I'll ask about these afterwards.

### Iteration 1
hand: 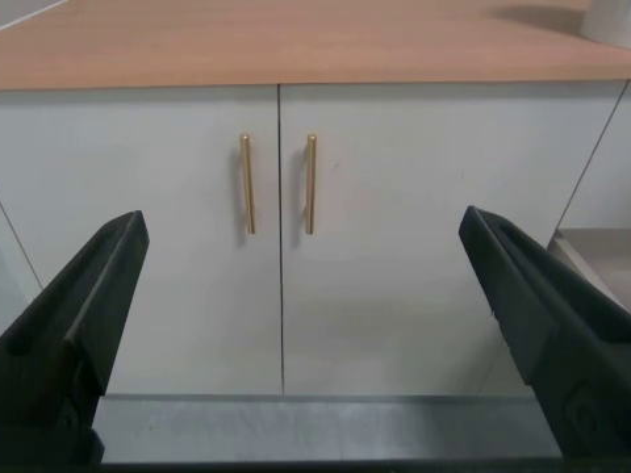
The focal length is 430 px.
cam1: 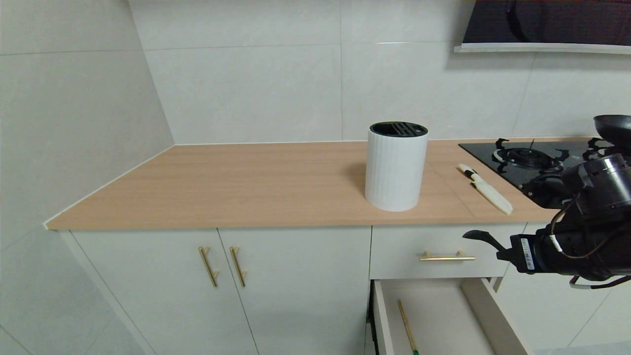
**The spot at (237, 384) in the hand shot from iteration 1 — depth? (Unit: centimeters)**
87.6

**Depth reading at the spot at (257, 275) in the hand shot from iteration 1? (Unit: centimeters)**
67.7


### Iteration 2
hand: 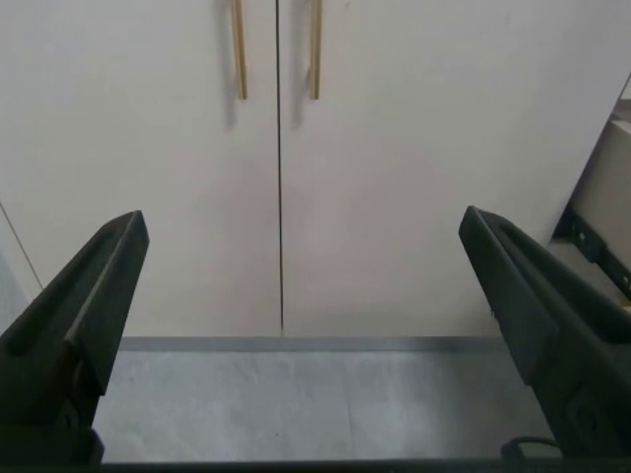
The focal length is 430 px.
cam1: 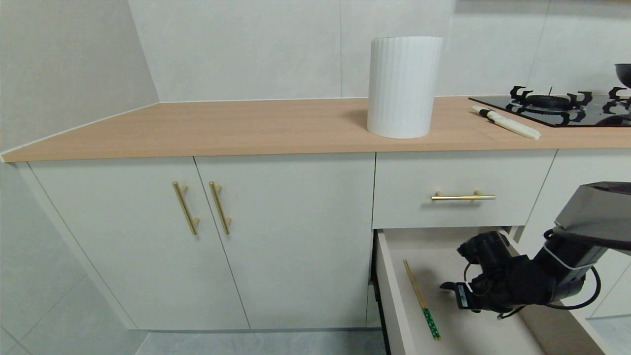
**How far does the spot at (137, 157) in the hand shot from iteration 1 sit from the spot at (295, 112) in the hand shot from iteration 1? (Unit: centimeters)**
21.0

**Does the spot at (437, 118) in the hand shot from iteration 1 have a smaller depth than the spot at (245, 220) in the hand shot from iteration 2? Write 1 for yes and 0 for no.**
1

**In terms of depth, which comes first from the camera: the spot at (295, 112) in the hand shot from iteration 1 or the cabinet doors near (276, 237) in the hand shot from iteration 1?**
spot at (295, 112) in the hand shot from iteration 1

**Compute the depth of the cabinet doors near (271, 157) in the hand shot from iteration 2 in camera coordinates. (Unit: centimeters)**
55.2

